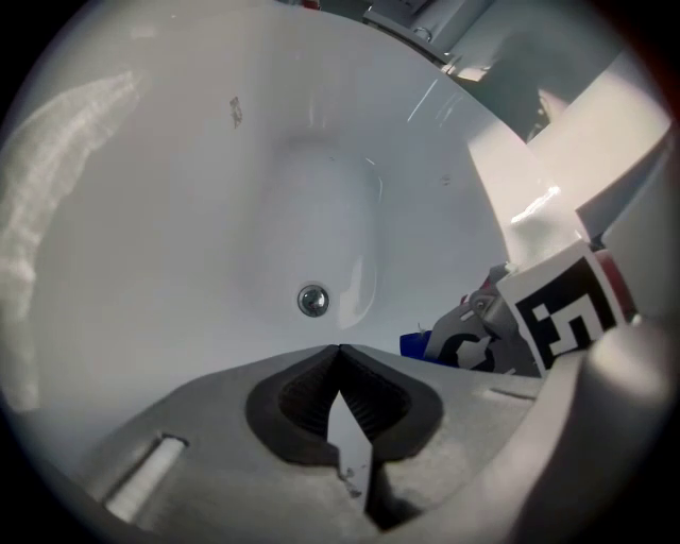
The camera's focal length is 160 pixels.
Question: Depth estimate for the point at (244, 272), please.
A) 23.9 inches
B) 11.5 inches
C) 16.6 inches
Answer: B

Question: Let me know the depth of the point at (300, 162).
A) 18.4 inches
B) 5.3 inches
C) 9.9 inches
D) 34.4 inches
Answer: A

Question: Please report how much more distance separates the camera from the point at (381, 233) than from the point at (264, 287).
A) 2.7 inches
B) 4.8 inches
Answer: B

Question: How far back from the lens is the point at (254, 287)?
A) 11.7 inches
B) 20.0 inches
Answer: A

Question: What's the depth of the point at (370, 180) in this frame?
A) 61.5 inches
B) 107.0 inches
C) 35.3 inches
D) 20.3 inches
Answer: D

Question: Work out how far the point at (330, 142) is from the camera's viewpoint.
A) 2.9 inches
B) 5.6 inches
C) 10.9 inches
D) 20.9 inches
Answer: D

